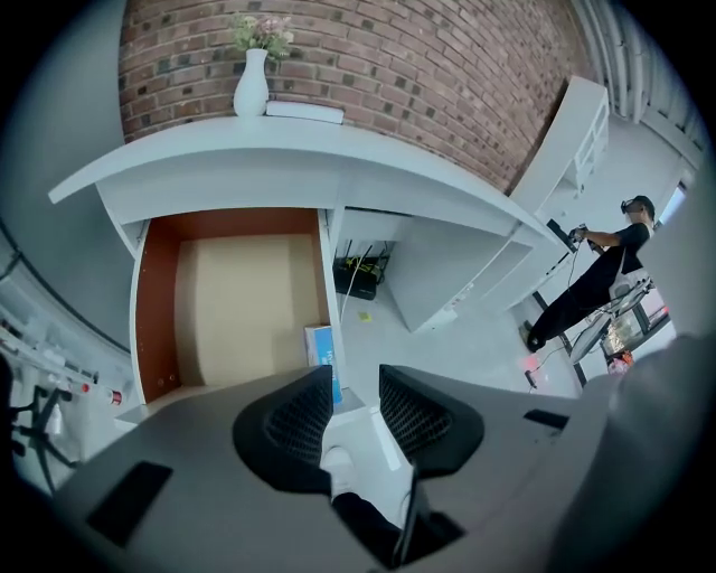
### In this picture, how far from the camera is pixel (301, 205) (cm)?
approx. 19.5 cm

### What's the z-distance of the blue box from the camera (cm)?
approx. 19.1 cm

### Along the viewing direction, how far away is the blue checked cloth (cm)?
not in view

